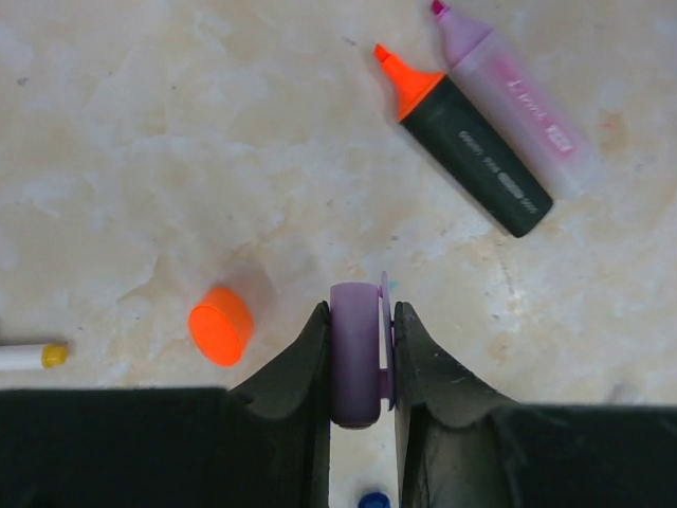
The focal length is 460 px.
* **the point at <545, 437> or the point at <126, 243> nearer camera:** The point at <545, 437>.
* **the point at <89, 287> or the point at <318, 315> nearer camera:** The point at <318, 315>.
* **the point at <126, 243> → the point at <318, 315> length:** 11cm.
